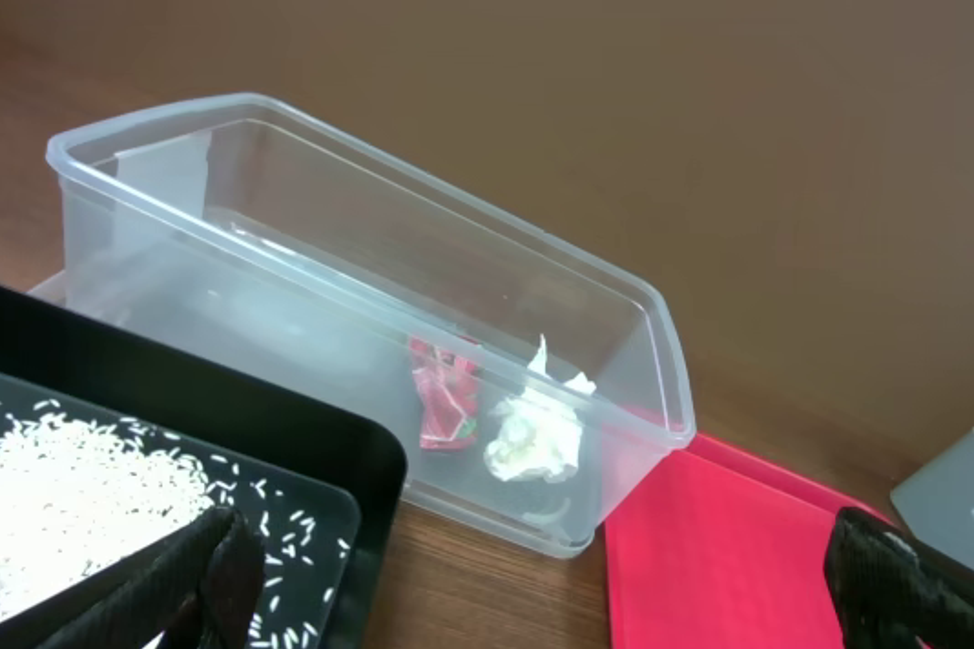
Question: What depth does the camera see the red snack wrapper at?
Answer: 26 centimeters or so.

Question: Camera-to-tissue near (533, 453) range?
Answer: 29 centimeters, roughly.

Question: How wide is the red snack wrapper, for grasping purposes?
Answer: About 3 centimeters across.

